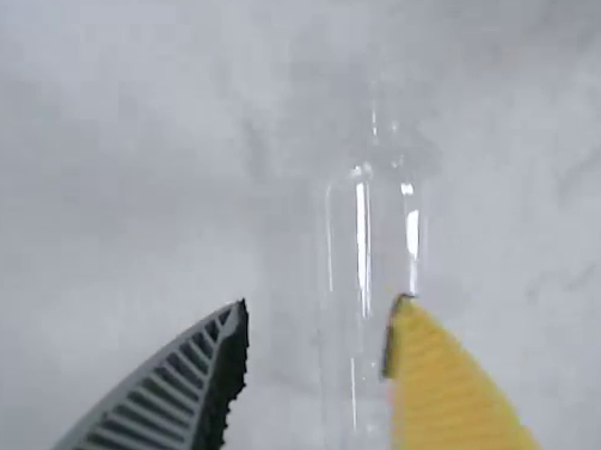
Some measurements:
Query: Depth reading at the point at (504, 350)?
Result: approximately 18.7 cm
Query: Checking: how far is the uncapped bottle near (368, 246) from my camera right now?
Result: approximately 18.2 cm
Query: What's the range from the camera to the point at (153, 228)?
Result: approximately 18.5 cm
Query: Tell me how far into the scene the point at (290, 187) sits, measured from the camera.
Result: approximately 17.9 cm
Query: I want to know how far the point at (570, 25) is from the camera.
Result: approximately 16.3 cm
